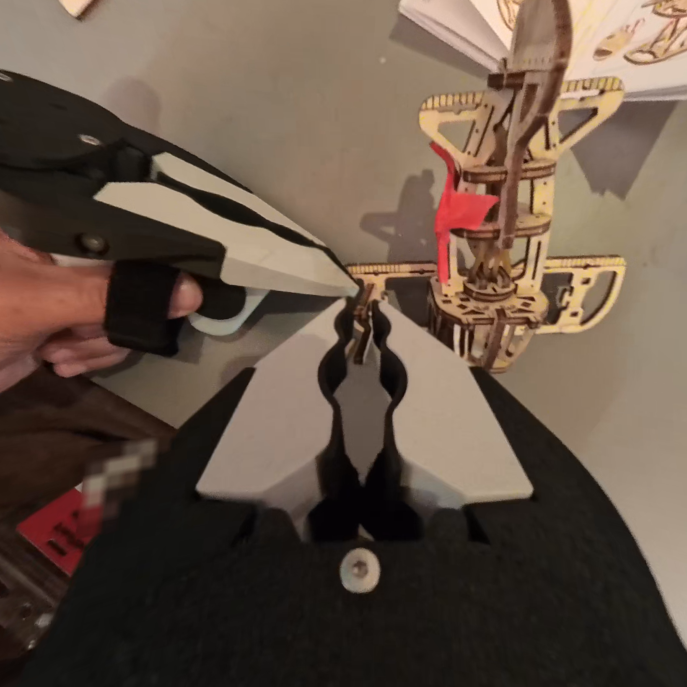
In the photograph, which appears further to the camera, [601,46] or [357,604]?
[601,46]

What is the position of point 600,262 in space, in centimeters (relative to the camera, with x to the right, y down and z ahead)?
(11.0, -3.5, 13.6)

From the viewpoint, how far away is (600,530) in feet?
0.18

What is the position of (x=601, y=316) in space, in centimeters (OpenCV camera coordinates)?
(12.0, -1.3, 14.8)

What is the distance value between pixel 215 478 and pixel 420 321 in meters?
0.14

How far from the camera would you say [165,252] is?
4.51 inches

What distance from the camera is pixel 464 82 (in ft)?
0.54

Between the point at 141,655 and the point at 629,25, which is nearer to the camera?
the point at 141,655

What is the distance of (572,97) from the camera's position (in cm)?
10.3

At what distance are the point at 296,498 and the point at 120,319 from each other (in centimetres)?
10.4

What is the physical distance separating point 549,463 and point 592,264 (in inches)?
4.37

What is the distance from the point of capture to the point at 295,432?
77 mm

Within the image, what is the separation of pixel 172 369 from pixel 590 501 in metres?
0.21

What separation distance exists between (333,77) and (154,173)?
0.10 m

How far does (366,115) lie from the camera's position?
17.4 cm

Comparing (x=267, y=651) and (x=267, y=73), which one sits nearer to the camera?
(x=267, y=651)

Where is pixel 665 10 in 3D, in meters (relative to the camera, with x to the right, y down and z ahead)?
(0.134, -0.138, 0.129)

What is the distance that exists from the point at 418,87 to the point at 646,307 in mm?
165

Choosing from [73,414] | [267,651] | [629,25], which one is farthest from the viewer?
[73,414]

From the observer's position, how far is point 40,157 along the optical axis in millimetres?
106

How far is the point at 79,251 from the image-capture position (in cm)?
10.8

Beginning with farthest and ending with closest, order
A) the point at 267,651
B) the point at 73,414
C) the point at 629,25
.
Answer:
the point at 73,414, the point at 629,25, the point at 267,651

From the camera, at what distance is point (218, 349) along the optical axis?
20.2 cm
